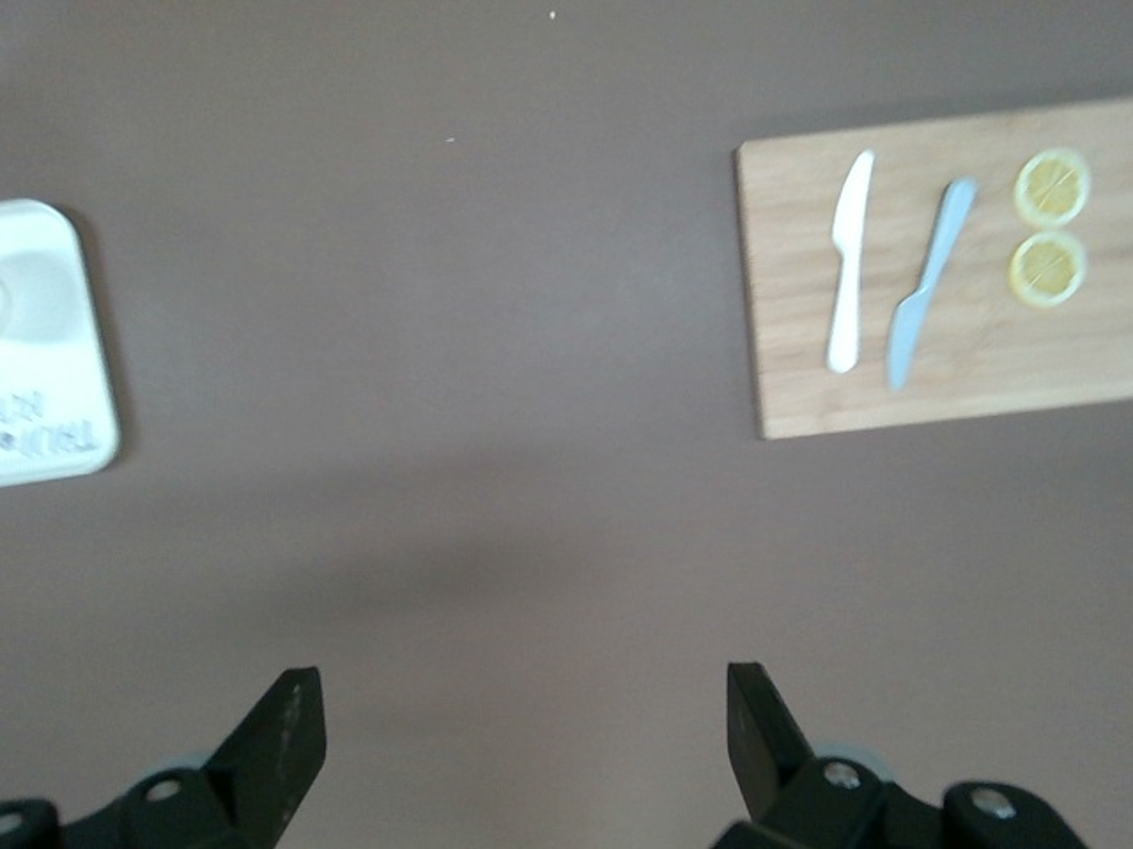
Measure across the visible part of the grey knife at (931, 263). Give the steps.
True span ≈ 17.3 cm
Edge pixels: (887, 382), (964, 178)
Span in the image = √((964 - 887)² + (382 - 178)²) = 218 px
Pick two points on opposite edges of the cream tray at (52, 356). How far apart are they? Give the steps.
True span ≈ 21.9 cm
Edge pixels: (61, 211), (61, 478)
Span in the image = 478 - 211 = 267 px
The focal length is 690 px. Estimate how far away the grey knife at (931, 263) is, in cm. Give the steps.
Depth = focal length × true span / span in the image = 690 × 17.3 / 218 = 54.8 cm
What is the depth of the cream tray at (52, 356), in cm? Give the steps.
Depth = focal length × true span / span in the image = 690 × 21.9 / 267 = 56.6 cm
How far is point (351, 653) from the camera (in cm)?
58.8
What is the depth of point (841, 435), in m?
0.57
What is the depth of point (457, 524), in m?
0.58
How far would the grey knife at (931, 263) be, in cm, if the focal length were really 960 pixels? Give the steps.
Depth = focal length × true span / span in the image = 960 × 17.3 / 218 = 76.2 cm
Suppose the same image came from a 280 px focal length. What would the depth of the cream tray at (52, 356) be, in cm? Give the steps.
Depth = focal length × true span / span in the image = 280 × 21.9 / 267 = 23.0 cm
